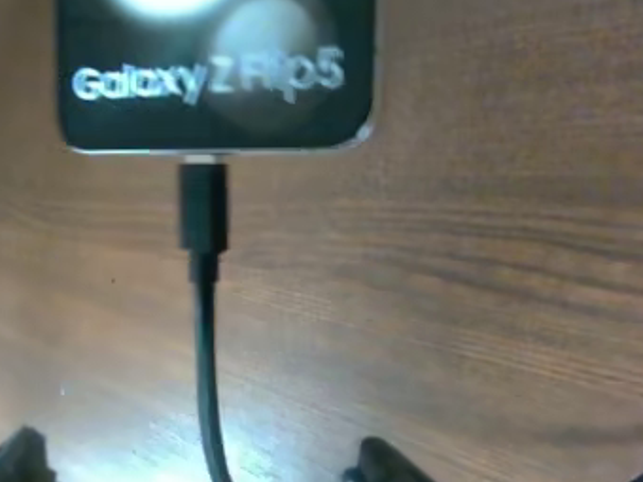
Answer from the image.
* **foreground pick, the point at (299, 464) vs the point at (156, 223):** the point at (299, 464)
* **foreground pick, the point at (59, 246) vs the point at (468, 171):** the point at (468, 171)
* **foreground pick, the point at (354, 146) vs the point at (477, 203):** the point at (477, 203)
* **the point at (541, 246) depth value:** 0.252 metres
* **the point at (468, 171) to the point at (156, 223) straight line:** 0.219 metres
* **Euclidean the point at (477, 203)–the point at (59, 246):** 0.356 metres
